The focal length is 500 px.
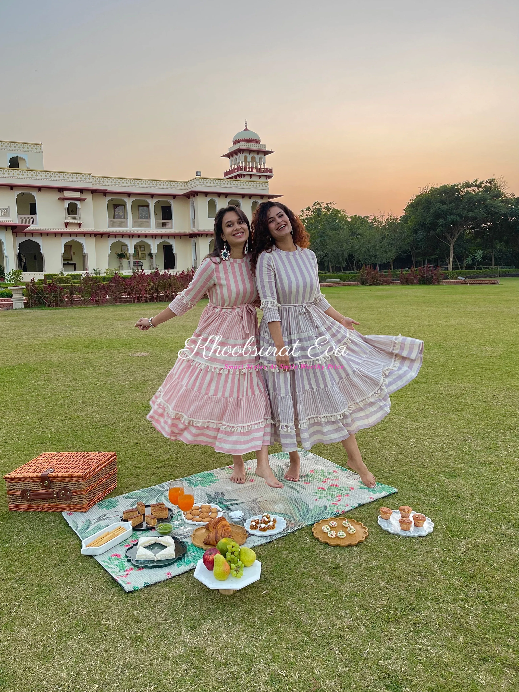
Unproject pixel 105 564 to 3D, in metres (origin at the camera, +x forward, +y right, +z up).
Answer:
(2.51, -0.77, -1.09)

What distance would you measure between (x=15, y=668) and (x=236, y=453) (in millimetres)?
1523

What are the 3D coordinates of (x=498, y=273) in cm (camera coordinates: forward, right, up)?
(3484, 1652, 501)

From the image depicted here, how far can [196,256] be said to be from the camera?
116 feet

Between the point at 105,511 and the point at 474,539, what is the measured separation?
2.12m

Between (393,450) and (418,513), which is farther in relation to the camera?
(393,450)

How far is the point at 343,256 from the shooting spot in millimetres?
44406

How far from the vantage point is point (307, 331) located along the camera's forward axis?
3279mm

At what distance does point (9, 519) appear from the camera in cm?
305

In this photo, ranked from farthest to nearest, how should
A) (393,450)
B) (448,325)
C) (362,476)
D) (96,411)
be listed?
(448,325), (96,411), (393,450), (362,476)

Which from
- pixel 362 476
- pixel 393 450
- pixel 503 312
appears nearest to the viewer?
pixel 362 476

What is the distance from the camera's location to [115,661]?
188 centimetres

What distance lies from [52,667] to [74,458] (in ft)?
5.38

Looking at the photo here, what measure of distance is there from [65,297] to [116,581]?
18.9 metres

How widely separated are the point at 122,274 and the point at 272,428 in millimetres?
27881

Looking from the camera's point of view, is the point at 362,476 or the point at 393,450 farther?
the point at 393,450

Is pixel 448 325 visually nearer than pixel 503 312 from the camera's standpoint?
Yes

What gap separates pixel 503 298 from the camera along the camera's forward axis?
19.8 metres

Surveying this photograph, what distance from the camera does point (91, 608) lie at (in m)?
2.18

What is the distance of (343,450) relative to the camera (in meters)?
4.18

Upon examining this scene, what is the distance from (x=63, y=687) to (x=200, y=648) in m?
0.49

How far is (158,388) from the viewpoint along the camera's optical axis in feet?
20.6

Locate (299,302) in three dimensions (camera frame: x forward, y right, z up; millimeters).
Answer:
(3289, 260, 284)
